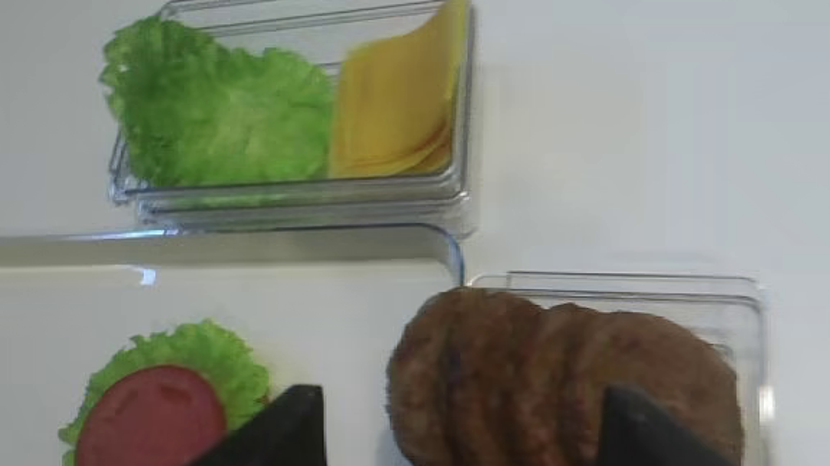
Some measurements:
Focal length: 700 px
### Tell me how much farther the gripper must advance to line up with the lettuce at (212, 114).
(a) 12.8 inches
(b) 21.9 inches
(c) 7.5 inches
a

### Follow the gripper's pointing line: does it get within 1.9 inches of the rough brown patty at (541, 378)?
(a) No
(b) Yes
a

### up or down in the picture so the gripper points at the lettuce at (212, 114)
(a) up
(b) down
a

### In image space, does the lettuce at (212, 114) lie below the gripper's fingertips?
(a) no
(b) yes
a

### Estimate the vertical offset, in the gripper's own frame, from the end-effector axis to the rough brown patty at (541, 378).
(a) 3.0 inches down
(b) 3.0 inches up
a

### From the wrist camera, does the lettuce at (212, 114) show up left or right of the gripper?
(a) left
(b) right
a

